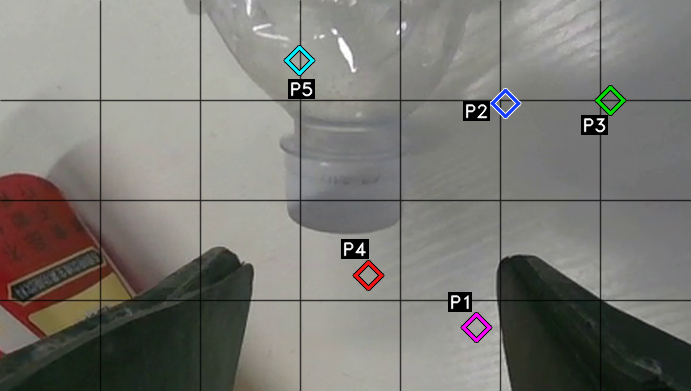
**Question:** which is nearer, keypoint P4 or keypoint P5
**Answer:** Keypoint P5

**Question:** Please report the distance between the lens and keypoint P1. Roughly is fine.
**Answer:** 19cm

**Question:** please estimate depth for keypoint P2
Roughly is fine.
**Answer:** 17cm

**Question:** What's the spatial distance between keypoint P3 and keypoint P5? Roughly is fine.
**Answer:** 8cm

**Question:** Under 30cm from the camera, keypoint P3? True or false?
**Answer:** True

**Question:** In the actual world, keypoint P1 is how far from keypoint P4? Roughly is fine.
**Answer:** 4cm

